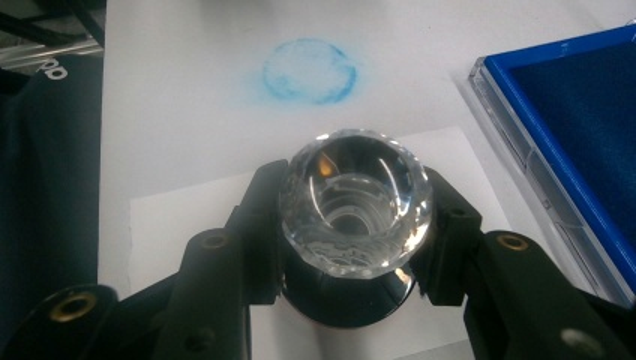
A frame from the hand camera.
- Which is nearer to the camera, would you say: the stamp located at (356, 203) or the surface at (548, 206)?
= stamp located at (356, 203)
